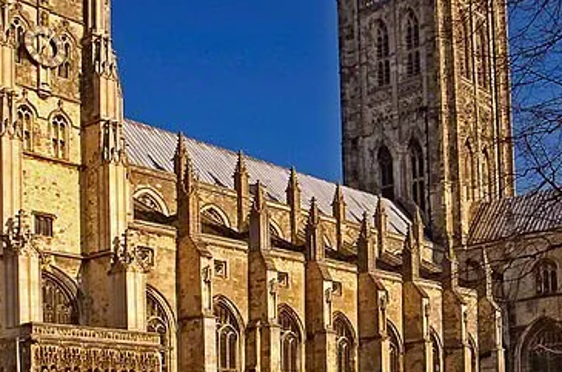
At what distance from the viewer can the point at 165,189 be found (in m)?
64.5

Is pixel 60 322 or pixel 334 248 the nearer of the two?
pixel 60 322

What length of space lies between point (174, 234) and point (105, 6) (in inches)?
419

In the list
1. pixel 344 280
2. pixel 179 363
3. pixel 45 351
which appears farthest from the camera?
pixel 344 280

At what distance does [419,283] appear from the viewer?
71.2m

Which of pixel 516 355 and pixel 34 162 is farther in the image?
pixel 516 355

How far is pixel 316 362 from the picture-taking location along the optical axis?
210ft

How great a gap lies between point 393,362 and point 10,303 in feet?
90.7

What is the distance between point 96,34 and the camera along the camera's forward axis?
5592cm

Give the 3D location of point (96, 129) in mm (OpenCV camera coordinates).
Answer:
(-7805, -2381, 54209)

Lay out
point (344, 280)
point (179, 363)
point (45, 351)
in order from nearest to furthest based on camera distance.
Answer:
point (45, 351) → point (179, 363) → point (344, 280)

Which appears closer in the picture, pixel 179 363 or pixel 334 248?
pixel 179 363

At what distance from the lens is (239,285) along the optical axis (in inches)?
2386

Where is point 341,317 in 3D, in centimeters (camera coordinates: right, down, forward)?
(315, 688, 6728)

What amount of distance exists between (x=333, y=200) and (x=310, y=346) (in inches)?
646

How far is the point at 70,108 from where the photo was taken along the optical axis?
54.3 metres

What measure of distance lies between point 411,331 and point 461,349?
12.2ft

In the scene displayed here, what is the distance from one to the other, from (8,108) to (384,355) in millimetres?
25830

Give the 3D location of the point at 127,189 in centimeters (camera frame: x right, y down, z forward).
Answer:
(-648, 15, 5408)

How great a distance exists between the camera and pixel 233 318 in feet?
197

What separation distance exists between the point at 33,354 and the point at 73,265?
6415 millimetres

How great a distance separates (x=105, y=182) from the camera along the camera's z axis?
53362 mm

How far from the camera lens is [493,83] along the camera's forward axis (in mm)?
18151
